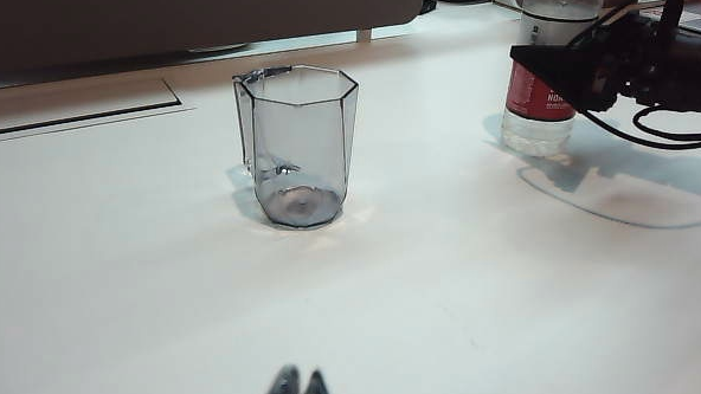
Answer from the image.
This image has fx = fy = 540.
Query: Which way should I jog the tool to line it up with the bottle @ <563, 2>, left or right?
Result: Right
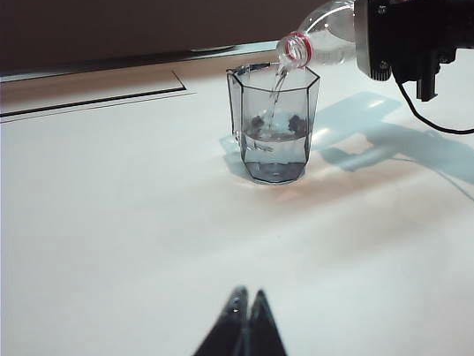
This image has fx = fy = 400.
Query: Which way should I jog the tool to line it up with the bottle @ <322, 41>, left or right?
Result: Right
